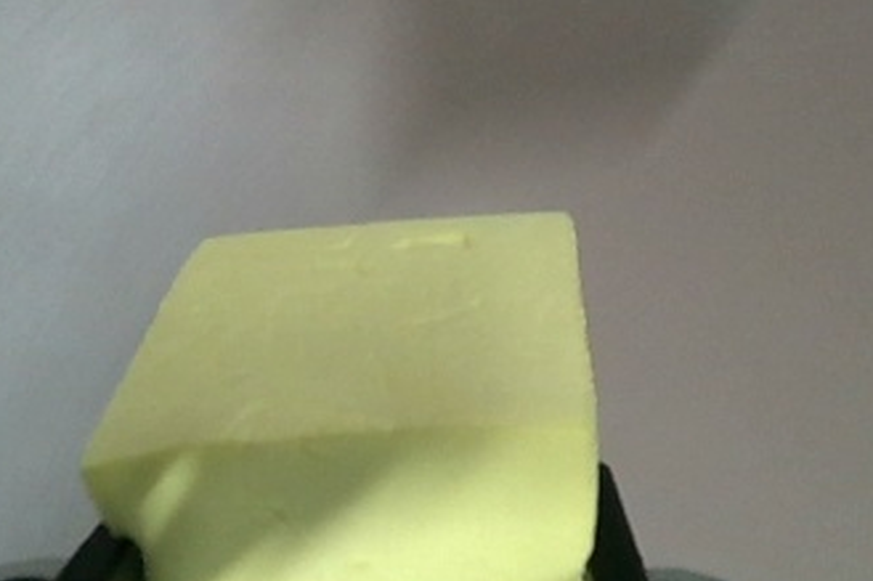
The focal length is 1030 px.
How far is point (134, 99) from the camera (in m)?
0.262
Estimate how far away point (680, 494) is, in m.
0.322
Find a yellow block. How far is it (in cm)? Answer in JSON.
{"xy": [340, 449], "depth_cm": 12.2}
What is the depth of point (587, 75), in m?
0.268
